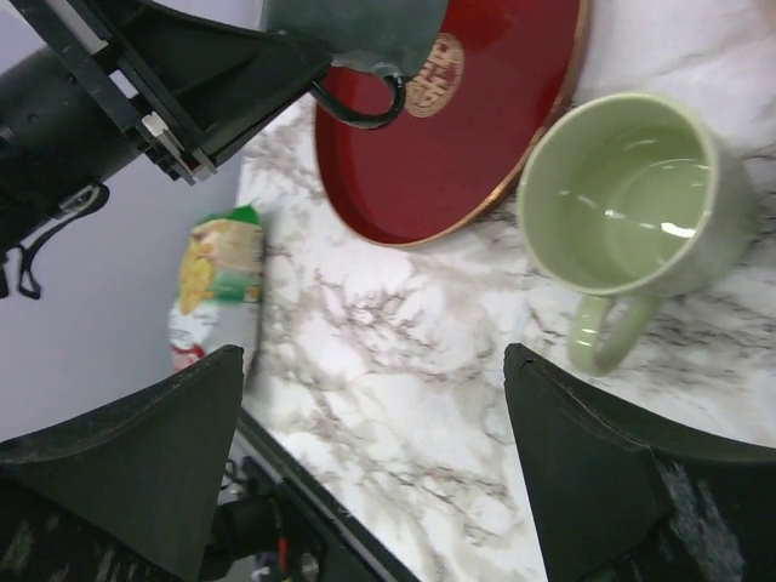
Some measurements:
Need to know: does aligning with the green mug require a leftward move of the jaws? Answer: No.
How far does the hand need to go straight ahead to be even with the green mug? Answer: 5.4 inches.
